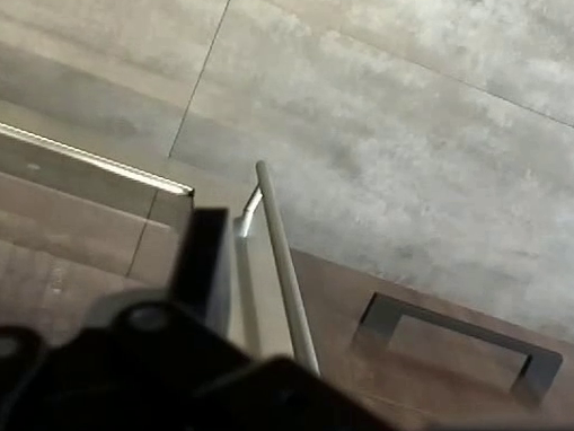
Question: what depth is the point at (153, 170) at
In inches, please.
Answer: 33.1 in.

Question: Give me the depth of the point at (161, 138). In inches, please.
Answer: 38.9 in.

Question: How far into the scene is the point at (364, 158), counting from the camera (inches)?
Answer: 40.3 in.

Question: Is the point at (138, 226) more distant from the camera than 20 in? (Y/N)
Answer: Y.

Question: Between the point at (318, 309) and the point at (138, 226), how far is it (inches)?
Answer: 7.7 in.

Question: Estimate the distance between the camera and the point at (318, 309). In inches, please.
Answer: 32.5 in.

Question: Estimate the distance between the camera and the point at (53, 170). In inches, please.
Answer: 31.7 in.

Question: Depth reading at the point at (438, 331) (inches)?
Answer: 35.6 in.

